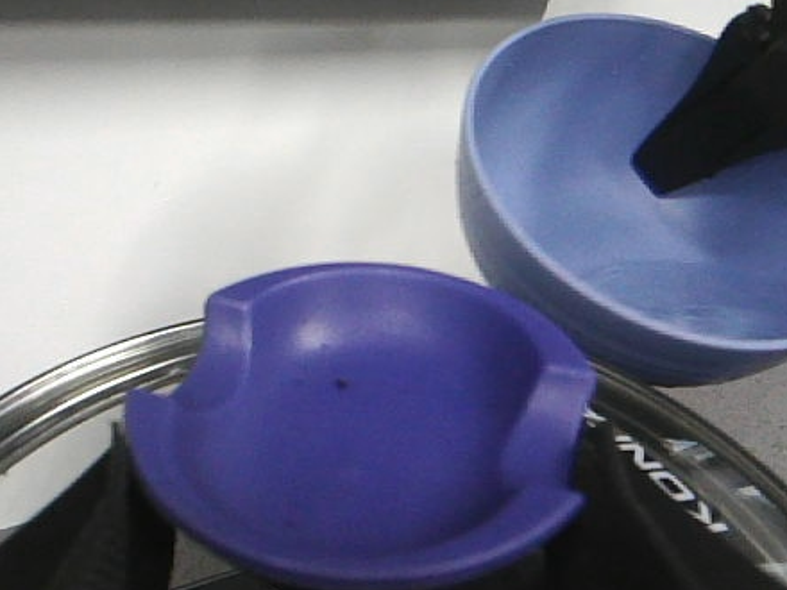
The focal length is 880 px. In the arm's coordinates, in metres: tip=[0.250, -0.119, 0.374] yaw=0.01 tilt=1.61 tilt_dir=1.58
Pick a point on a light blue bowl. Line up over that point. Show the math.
Light blue bowl: pixel (703, 283)
Where the gripper would land: (366, 485)
Offset right in the image ≈ 0.127 m
Offset up in the image ≈ 0.209 m
Image right, in the arm's axes = (cos(yaw), sin(yaw)) = (cos(0.01), sin(0.01)) = (1.000, 0.010)
Image up, in the arm's axes = (-sin(yaw), cos(yaw)) = (-0.010, 1.000)
Move = offset right × image right + offset up × image up = 0.127 × (1.000, 0.010) + 0.209 × (-0.010, 1.000) = (0.125, 0.210) m
Target = tip + move = (0.250, -0.119) + (0.125, 0.210) = (0.375, 0.091) m
Length of the move = √(0.125² + 0.210²) = 0.244 m
Lined up already (within 0.02 m)? 0.244 ≥ 0.02, so no
